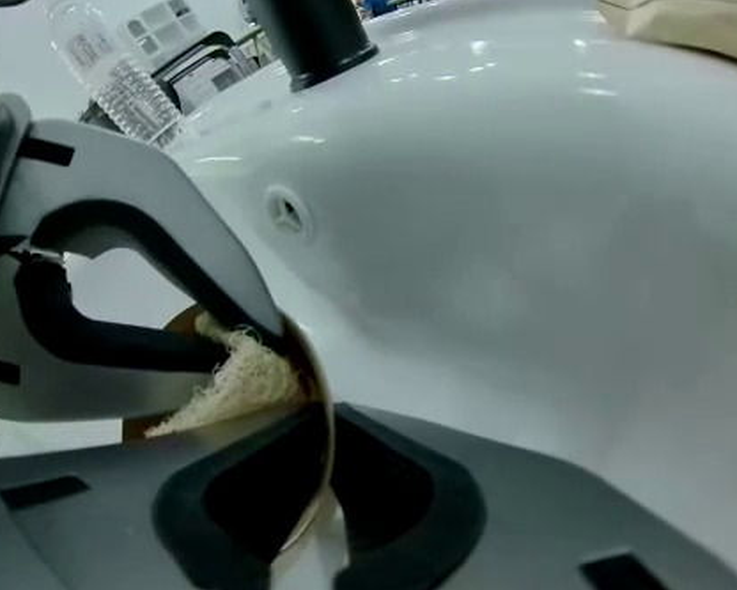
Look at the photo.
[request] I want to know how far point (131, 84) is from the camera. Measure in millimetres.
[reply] 165mm
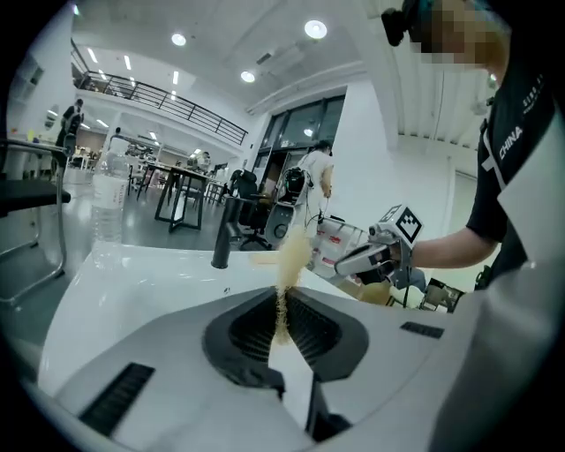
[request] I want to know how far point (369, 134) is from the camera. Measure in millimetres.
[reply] 2144mm
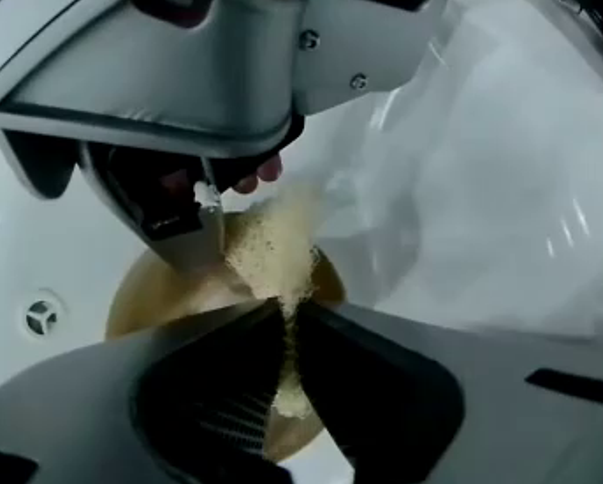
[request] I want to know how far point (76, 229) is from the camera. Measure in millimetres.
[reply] 133mm
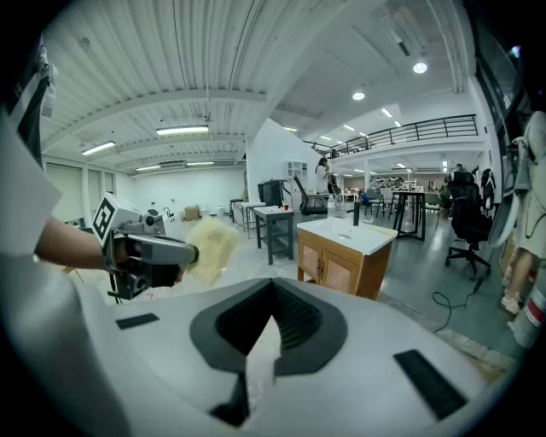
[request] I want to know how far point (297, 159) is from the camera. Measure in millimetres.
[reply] 4596mm
